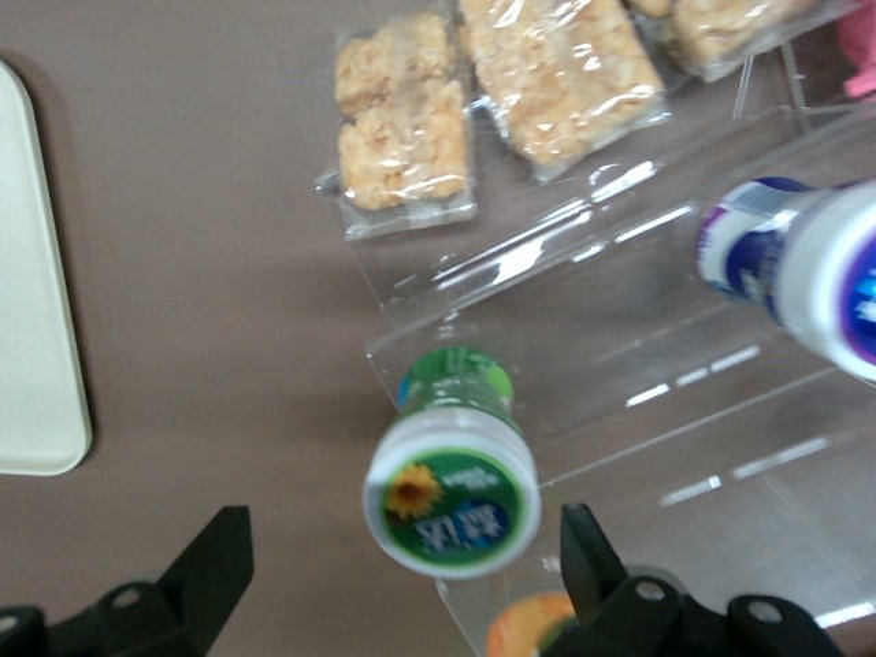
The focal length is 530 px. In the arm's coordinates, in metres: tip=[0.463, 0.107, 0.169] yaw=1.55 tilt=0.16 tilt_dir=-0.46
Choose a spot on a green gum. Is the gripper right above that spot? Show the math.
Green gum: pixel (451, 482)
Going straight down, the gripper lands at: (413, 496)
Gap right in the image ≈ 0.012 m
Gap up in the image ≈ 0.005 m
Image right, in the arm's axes = (cos(yaw), sin(yaw)) = (cos(1.55), sin(1.55)) = (0.021, 1.000)
Image up, in the arm's axes = (-sin(yaw), cos(yaw)) = (-1.000, 0.021)
Move = gap right · image right + gap up · image up = 0.012 · (0.021, 1.000) + 0.005 · (-1.000, 0.021) = (-0.005, 0.012) m
Goal = tip + move = (0.463, 0.107) + (-0.005, 0.012) = (0.458, 0.119) m
Distance to move = √((-0.005)² + 0.012²) = 0.013 m
Lined up (within 0.02 m)? 0.013 < 0.02, so yes
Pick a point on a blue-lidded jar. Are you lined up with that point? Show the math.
Blue-lidded jar: pixel (808, 274)
Going straight down, the gripper lands at: (413, 496)
Gap right in the image ≈ 0.110 m
Gap up in the image ≈ 0.067 m
Image right, in the arm's axes = (cos(yaw), sin(yaw)) = (cos(1.55), sin(1.55)) = (0.021, 1.000)
Image up, in the arm's axes = (-sin(yaw), cos(yaw)) = (-1.000, 0.021)
Move = gap right · image right + gap up · image up = 0.110 · (0.021, 1.000) + 0.067 · (-1.000, 0.021) = (-0.065, 0.111) m
Goal = tip + move = (0.463, 0.107) + (-0.065, 0.111) = (0.398, 0.218) m
Distance to move = √((-0.065)² + 0.111²) = 0.129 m
Lined up (within 0.02 m)? 0.129 ≥ 0.02, so no
